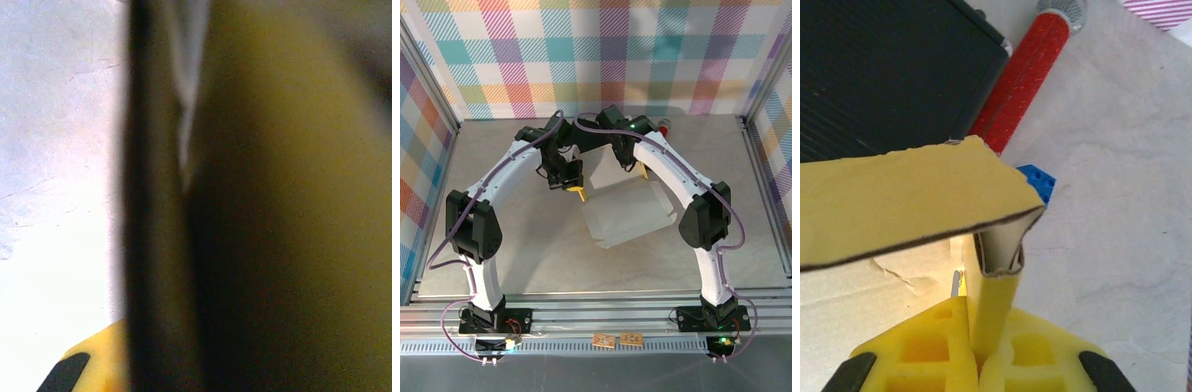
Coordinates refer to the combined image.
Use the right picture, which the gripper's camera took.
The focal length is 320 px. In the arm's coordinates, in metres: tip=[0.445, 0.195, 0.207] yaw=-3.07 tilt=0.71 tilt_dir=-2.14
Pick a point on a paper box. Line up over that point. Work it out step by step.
Paper box: pixel (861, 212)
Where the gripper would land: (870, 261)
Error right in the picture ≈ -0.035 m
Error up in the picture ≈ 0.029 m
Picture right, in the arm's axes = (cos(yaw), sin(yaw)) = (cos(-3.07), sin(-3.07)) = (-0.997, -0.072)
Picture up, in the arm's axes = (-sin(yaw), cos(yaw)) = (0.072, -0.997)
Move = error right × picture right + error up × picture up = -0.035 × (-0.997, -0.072) + 0.029 × (0.072, -0.997) = (0.037, -0.026) m
Target = tip + move = (0.445, 0.195) + (0.037, -0.026) = (0.482, 0.169) m
Distance to move = √(0.037² + (-0.026)²) = 0.045 m
Lined up already (within 0.02 m)? 0.045 ≥ 0.02, so no
